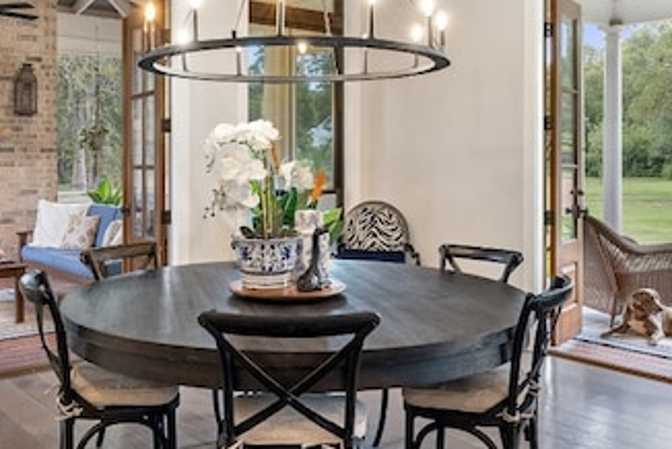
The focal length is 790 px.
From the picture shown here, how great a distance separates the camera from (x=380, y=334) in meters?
2.29

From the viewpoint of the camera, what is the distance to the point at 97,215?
22.4ft

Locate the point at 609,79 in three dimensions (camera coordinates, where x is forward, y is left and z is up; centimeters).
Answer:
(801, -273, 147)

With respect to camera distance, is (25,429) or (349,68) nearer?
(25,429)

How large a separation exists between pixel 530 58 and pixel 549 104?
329mm

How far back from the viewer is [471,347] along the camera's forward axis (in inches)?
89.9

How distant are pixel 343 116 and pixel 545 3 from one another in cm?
172

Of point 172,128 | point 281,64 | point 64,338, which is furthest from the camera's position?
point 281,64

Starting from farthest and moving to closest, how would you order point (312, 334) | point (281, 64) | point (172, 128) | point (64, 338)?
1. point (281, 64)
2. point (172, 128)
3. point (64, 338)
4. point (312, 334)

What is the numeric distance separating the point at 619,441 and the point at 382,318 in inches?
63.3

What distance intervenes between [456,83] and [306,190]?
9.04 feet

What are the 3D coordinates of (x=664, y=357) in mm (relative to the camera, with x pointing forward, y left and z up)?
(4922, -1960, -786)

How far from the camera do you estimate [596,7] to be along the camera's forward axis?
7495 mm

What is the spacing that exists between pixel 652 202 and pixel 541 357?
7.66 m

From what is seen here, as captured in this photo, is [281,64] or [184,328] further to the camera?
[281,64]

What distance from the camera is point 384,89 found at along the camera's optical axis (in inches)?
228

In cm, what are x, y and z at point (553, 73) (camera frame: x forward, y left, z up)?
(506, -138, 97)

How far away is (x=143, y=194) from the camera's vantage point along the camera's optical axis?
17.3ft

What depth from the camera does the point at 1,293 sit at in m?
6.97

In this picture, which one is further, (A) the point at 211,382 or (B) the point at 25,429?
(B) the point at 25,429

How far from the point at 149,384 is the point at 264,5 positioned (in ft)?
12.5

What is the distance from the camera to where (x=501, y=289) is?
3.01m

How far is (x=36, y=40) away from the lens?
7.99 meters
